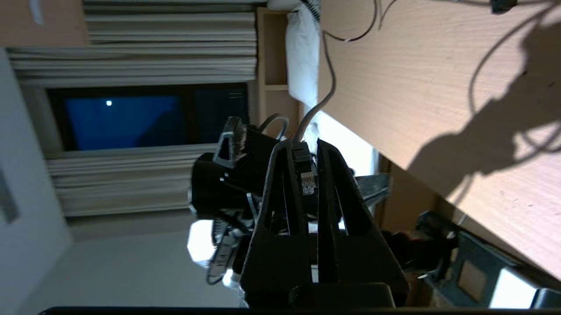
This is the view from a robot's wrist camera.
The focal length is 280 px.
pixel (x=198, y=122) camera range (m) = 2.50
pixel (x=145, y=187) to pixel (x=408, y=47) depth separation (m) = 1.84
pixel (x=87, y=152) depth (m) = 2.33
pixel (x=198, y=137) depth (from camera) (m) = 2.55
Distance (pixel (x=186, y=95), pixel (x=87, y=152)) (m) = 0.94
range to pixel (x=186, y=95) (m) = 2.41
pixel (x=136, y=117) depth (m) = 2.40
